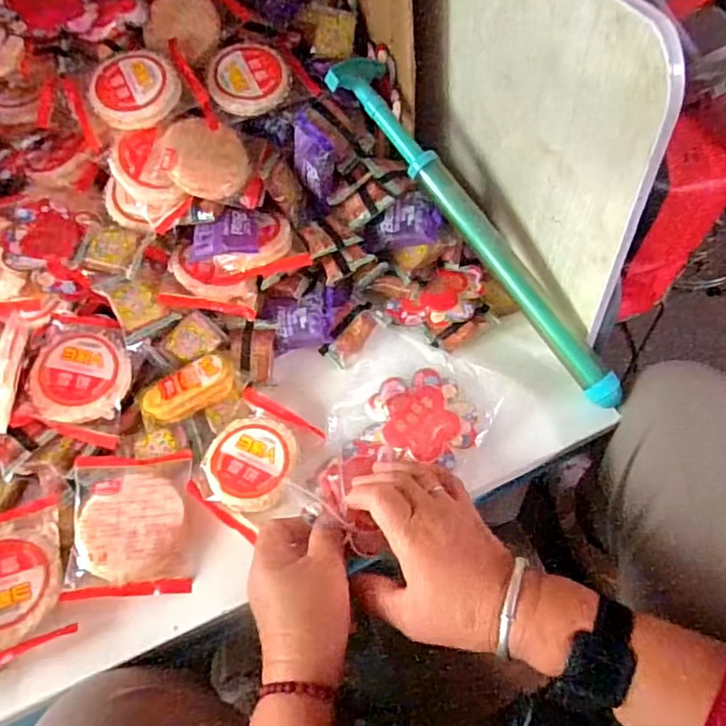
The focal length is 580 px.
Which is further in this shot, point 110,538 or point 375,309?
point 375,309

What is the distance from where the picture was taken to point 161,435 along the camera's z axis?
1.695 ft

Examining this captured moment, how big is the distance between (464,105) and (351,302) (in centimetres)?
21.5

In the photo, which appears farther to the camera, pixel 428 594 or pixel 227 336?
pixel 227 336

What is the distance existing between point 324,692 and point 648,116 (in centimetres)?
39.8

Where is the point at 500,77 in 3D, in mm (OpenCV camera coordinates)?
(112, -232, 467)

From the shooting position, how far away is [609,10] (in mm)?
332

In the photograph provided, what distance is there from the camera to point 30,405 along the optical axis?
51.3 centimetres

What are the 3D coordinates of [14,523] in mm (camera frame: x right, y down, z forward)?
(-275, 128, 483)

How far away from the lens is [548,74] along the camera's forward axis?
16.15 inches

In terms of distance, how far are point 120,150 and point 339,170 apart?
198 mm

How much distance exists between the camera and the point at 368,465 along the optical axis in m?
0.49

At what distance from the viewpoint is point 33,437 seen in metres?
0.51

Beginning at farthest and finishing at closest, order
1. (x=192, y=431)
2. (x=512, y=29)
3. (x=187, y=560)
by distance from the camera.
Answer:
(x=192, y=431), (x=187, y=560), (x=512, y=29)

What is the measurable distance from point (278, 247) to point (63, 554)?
1.020 ft

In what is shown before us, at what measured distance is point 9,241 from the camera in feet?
1.77

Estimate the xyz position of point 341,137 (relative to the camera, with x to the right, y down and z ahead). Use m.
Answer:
(-0.020, -0.222, 0.577)

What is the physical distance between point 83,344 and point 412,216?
316 mm

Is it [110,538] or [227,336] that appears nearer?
[110,538]

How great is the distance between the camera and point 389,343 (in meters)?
0.54

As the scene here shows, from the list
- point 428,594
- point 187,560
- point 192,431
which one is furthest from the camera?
point 192,431

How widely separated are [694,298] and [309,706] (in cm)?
104.0

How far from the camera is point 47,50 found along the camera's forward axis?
561mm
